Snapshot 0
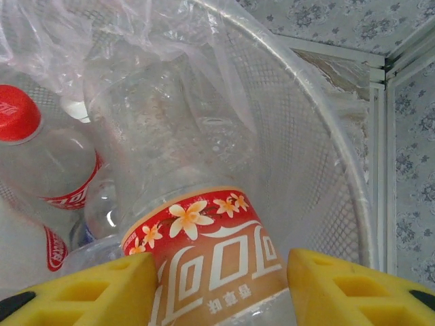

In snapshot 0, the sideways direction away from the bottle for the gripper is right.
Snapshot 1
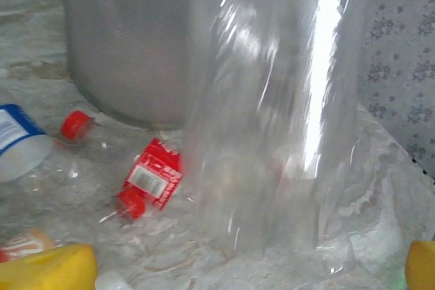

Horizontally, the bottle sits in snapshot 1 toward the left.
